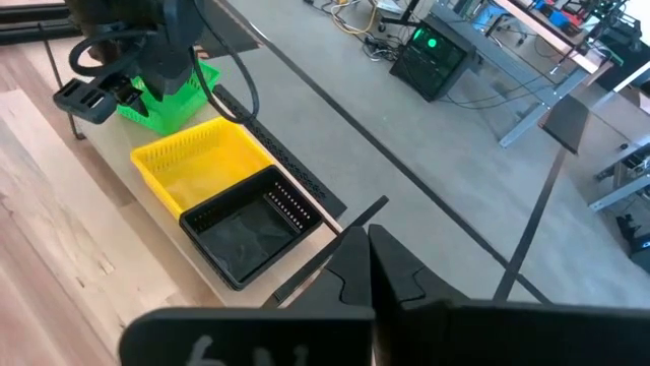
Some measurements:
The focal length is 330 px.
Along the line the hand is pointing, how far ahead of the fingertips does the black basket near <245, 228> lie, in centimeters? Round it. 32 centimeters
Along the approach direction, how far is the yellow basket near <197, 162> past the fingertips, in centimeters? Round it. 38 centimeters
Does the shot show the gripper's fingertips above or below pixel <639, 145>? below
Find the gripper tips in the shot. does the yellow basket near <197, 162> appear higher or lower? higher
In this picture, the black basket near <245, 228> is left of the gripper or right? left
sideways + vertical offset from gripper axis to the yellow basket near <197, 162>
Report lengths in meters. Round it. left 0.21 meters and down 0.09 meters
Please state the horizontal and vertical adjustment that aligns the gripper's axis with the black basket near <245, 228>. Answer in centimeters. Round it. left 13 centimeters and down 17 centimeters
